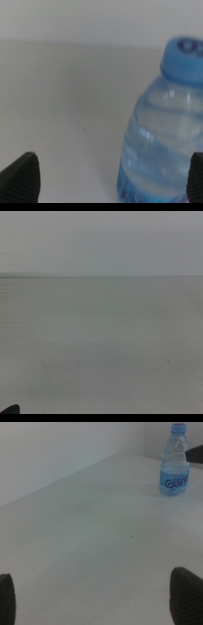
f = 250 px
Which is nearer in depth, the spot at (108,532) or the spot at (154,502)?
spot at (108,532)
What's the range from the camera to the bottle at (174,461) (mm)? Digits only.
579
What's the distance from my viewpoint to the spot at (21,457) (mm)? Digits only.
649
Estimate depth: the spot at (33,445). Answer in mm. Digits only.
662
